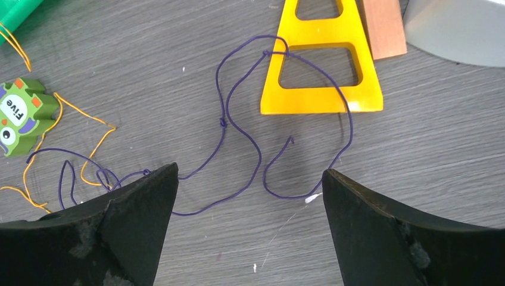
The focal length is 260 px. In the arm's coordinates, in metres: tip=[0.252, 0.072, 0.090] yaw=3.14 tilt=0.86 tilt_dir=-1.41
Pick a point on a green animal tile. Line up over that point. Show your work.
Green animal tile: pixel (28, 106)
Where the gripper would land: (267, 159)
Gap right in the image ≈ -0.225 m
Gap up in the image ≈ 0.048 m
Image right, in the arm's axes = (cos(yaw), sin(yaw)) = (cos(3.14), sin(3.14)) = (-1.000, 0.002)
Image up, in the arm's axes = (-sin(yaw), cos(yaw)) = (-0.002, -1.000)
Move = gap right × image right + gap up × image up = -0.225 × (-1.000, 0.002) + 0.048 × (-0.002, -1.000) = (0.225, -0.048) m
Target = tip + move = (0.252, 0.072) + (0.225, -0.048) = (0.477, 0.024) m
Distance to move = √(0.225² + (-0.048)²) = 0.230 m
Lined up already (within 0.02 m)? 0.230 ≥ 0.02, so no
